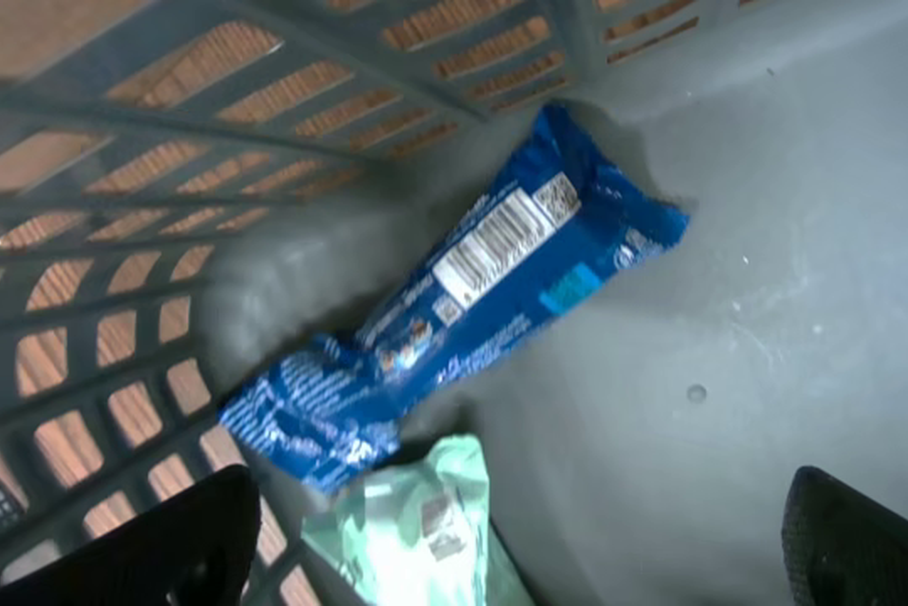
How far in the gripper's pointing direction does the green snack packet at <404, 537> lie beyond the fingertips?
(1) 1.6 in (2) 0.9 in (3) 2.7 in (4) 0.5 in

3

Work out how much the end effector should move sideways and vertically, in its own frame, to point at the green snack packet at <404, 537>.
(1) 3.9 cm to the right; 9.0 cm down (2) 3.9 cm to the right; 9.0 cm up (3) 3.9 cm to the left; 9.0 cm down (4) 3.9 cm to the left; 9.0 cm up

3

